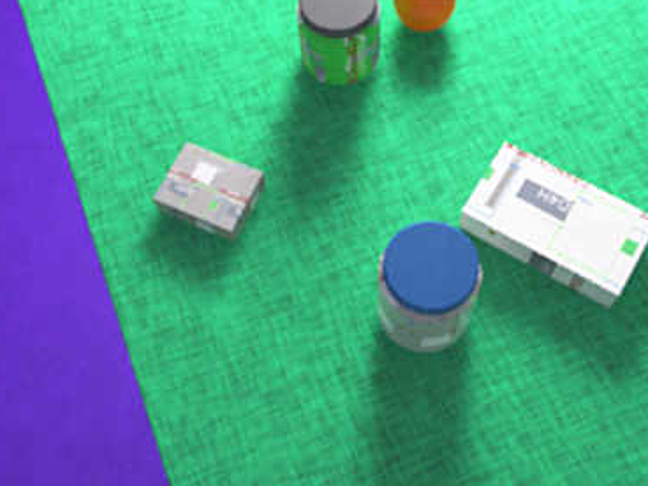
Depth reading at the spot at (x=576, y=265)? 0.785 m.
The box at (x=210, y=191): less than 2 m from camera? Yes.
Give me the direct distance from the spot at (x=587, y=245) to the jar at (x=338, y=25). 0.314 m.
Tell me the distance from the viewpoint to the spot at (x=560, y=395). 0.778 m.
